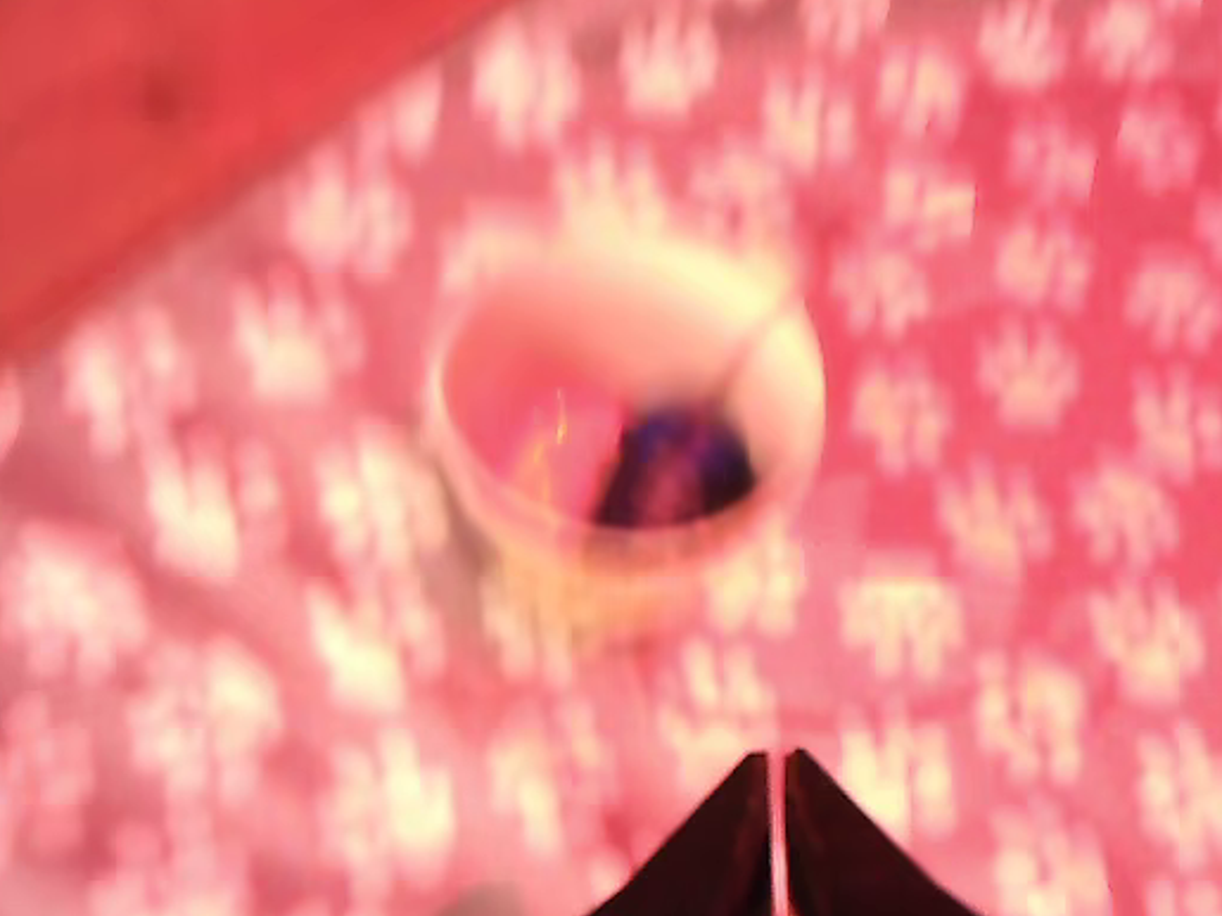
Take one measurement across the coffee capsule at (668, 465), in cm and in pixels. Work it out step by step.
Physical size ≈ 3.9 cm
Endpoints: (604, 483), (746, 445)
Size in the image = sqrt((746 - 604)^2 + (483 - 445)^2) = 147 px
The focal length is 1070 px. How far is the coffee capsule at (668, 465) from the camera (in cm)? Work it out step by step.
Depth = focal length * physical size / size in the image = 1070 * 3.9 / 147 = 28.4 cm
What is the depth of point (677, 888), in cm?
9.3
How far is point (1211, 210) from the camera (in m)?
0.37
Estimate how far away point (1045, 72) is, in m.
0.37
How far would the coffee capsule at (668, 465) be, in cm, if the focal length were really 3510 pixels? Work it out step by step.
Depth = focal length * physical size / size in the image = 3510 * 3.9 / 147 = 93.1 cm
